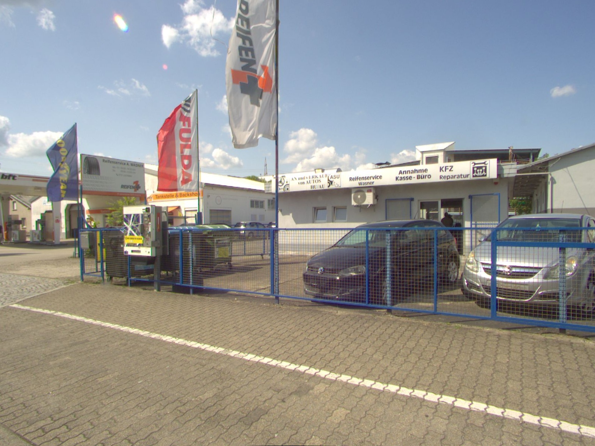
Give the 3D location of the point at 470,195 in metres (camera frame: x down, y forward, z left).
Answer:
(-0.95, 13.29, -6.23)

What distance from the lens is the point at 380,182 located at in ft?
46.7

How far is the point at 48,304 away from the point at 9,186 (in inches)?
1025

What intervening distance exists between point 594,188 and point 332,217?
897 inches

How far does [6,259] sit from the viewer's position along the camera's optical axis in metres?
16.2

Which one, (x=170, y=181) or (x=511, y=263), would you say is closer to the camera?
(x=511, y=263)

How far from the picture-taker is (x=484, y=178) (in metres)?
12.4

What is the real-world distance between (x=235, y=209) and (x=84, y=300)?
2665 cm

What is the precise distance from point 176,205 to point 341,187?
20662mm

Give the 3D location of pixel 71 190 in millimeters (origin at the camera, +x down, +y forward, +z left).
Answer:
(-1447, 16954, 10635)

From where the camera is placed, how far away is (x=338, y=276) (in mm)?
5666

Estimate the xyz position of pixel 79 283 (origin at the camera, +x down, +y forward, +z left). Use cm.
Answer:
(143, 880, 534)

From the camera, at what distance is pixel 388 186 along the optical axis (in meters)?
14.5

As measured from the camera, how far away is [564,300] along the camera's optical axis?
427cm

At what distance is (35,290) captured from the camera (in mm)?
8105

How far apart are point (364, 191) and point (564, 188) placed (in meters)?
21.8

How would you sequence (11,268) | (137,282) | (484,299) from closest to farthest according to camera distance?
(484,299) → (137,282) → (11,268)

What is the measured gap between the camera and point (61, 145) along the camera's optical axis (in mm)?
16763

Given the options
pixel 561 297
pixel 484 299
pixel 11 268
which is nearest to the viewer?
pixel 561 297

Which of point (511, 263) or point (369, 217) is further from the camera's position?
point (369, 217)

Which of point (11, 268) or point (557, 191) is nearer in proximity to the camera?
point (11, 268)

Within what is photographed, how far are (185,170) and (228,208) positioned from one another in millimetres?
19851

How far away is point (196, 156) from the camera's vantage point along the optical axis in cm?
1307
